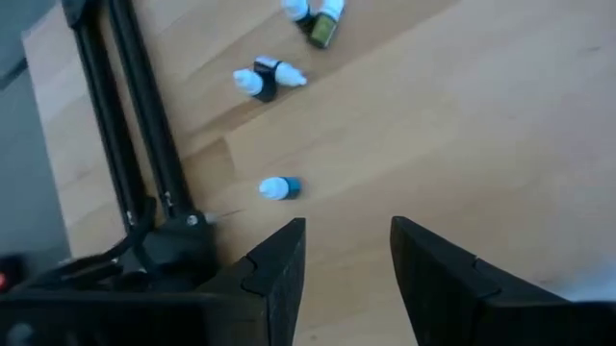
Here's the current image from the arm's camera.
Question: Which is more close to camera, the surface at (x=346, y=115) or the surface at (x=565, y=185)?
Answer: surface at (x=565, y=185)

Question: Depth estimate for the surface at (x=109, y=55), please. Use cm. A rough figure will do. Digits only.
Answer: 35

Question: Let me know whether the surface at (x=368, y=189) is farther from the camera than 10 cm. (yes/no)
Answer: Yes

Question: For the log: distance between the surface at (x=368, y=189) and the surface at (x=346, y=115), in cm? A rough figure will do. Digits only.
Answer: 6

Question: Which sits in front relative to the camera, the surface at (x=584, y=245) or the surface at (x=221, y=223)?
Answer: surface at (x=584, y=245)

Question: Looking at this photo, what's the depth of the surface at (x=382, y=199), in cm? A rough figure will do. Digits only.
Answer: 24

